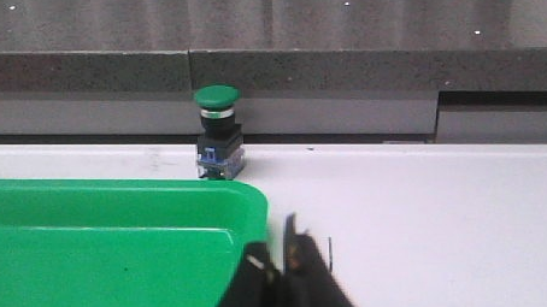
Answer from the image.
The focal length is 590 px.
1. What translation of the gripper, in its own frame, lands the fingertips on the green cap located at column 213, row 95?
left by 5.2 centimetres; down by 7.8 centimetres; forward by 36.5 centimetres
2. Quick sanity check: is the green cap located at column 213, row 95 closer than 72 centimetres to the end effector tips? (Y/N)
Y
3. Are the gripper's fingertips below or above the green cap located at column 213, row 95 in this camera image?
below
